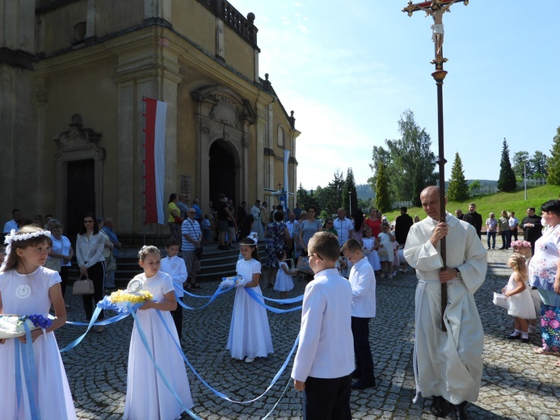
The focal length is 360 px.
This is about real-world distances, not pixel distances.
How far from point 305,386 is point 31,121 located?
16108mm

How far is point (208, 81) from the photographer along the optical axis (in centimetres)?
1421

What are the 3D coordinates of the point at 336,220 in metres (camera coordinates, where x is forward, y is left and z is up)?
(10.08, -1.58, -0.28)

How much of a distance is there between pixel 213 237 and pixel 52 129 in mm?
7580

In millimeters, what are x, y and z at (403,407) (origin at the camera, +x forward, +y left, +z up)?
(3496, -1199, -1915)

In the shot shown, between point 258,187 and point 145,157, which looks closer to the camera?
point 145,157

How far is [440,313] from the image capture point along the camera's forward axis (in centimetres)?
340

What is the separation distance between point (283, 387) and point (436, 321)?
6.03 ft

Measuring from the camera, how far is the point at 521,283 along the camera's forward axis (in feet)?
17.5

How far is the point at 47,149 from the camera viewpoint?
46.7ft

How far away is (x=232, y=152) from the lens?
52.3 feet

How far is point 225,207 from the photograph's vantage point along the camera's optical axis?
484 inches

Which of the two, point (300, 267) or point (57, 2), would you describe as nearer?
point (300, 267)

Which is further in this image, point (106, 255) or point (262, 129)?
point (262, 129)

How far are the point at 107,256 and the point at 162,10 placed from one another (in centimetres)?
880

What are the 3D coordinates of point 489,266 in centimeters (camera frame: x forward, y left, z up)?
(1293, -750, -201)

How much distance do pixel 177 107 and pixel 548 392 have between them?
1236cm

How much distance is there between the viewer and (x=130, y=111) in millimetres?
12102

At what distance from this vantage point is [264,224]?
54.7ft

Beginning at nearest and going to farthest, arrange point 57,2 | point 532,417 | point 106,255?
point 532,417 → point 106,255 → point 57,2

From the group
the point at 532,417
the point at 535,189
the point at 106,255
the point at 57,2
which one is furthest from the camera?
the point at 535,189

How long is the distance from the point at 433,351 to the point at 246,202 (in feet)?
44.1

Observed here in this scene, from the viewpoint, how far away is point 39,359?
2.77m
